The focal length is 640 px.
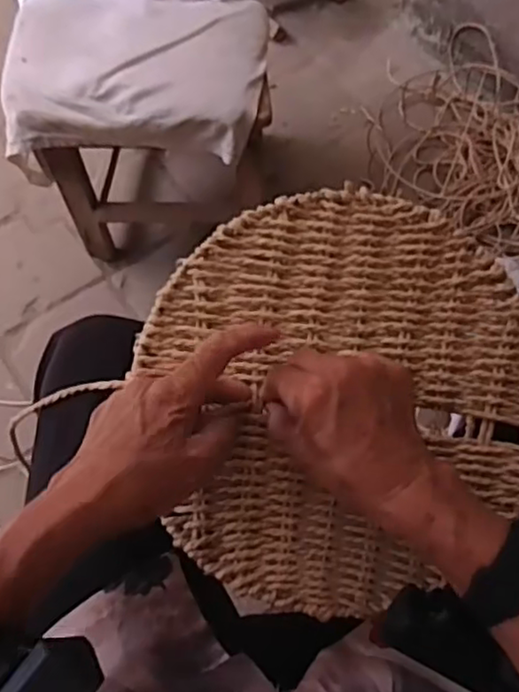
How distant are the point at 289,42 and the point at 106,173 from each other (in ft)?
1.89

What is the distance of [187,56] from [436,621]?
76.9cm

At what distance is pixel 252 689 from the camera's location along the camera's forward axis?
1.244 feet

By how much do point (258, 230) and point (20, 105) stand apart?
59.3cm

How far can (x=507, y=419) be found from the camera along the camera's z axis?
432 millimetres

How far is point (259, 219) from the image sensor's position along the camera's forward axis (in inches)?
17.66

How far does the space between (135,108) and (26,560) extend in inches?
27.60

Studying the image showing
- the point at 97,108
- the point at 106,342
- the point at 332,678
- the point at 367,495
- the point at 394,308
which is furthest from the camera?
the point at 97,108

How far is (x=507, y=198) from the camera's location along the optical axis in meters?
1.21

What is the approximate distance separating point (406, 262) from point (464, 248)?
4.3cm

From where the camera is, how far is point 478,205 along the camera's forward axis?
3.956ft

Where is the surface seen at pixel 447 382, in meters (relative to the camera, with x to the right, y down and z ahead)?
(0.132, 0.026, 0.434)

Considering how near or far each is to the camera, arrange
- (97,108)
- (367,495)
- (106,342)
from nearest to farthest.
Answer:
1. (367,495)
2. (106,342)
3. (97,108)

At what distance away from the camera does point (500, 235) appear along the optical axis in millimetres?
1178

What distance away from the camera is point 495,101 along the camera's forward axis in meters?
1.30

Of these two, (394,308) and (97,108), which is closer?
(394,308)

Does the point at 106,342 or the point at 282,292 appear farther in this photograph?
the point at 106,342

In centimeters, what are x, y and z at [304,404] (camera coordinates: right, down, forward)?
(2.7, 3.4, 36.6)

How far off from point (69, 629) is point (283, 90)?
1.24 metres

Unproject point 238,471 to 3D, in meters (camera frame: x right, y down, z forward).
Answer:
(-0.013, 0.085, 0.430)

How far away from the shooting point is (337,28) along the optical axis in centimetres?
146.7

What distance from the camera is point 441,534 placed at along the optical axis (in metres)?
0.33

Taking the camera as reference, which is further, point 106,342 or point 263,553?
point 106,342
